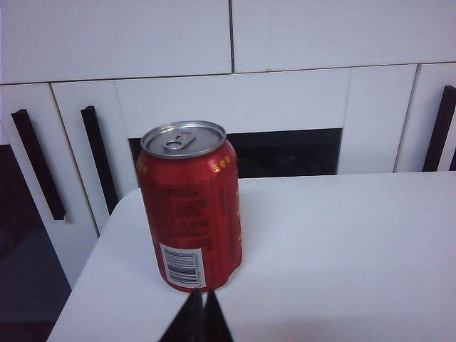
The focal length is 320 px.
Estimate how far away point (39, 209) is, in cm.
43.5
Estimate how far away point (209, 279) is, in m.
0.23
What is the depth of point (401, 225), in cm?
28.5
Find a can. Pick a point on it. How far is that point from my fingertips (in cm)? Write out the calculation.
Where the fingertips would meet: at (201, 296), depth: about 9.6 cm
Can: at (190, 203), depth: about 19.2 cm
Ahead = object depth - fingertip depth = 19.2 - 9.6 = 9.6 cm
Right of the fingertips: about -1.6 cm
Down from the fingertips: about -1.7 cm
Straight-line distance = sqrt(ahead^2 + right^2 + down^2) = sqrt(9.6^2 + (-1.6)^2 + (-1.7)^2) = 9.9 cm
